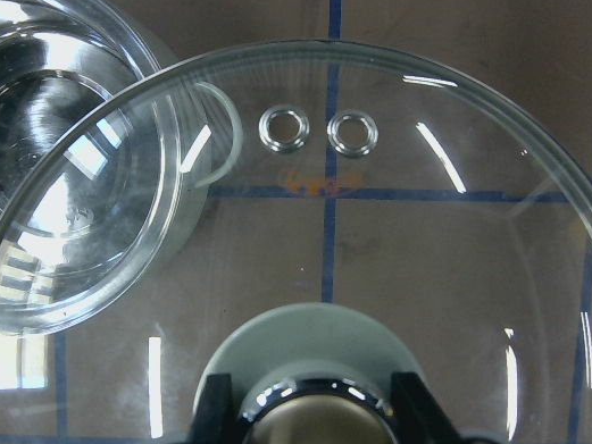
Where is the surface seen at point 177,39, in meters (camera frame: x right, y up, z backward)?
(-0.101, 0.157, -0.442)

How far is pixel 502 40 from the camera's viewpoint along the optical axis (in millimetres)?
449

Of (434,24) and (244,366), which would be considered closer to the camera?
(244,366)

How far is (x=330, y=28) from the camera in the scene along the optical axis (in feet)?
1.458

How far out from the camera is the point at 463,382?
48.1 centimetres

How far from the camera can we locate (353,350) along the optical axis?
0.497 ft

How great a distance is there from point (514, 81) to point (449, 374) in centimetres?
26.4

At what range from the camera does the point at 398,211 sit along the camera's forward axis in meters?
0.442

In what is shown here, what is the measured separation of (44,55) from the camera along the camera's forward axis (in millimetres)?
400

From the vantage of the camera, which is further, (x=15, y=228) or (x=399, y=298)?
(x=399, y=298)

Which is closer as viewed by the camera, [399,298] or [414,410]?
[414,410]

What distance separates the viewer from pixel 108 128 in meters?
0.201

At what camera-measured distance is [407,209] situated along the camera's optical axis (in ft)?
1.447

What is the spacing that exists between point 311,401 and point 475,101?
13.7 centimetres

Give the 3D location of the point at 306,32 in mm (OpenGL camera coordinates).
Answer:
(9, 162, -445)

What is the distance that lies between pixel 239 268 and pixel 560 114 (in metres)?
0.306

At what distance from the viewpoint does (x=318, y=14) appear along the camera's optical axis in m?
0.443

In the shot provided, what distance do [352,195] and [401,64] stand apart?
25.0 centimetres

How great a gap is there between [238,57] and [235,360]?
111 millimetres

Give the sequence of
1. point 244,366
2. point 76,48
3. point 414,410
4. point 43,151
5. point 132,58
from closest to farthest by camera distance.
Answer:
point 414,410, point 244,366, point 132,58, point 76,48, point 43,151

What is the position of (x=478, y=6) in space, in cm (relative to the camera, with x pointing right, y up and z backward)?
(15.5, 18.3, -44.5)

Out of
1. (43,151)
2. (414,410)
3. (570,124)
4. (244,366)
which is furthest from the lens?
(570,124)

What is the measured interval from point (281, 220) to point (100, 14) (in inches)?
7.81
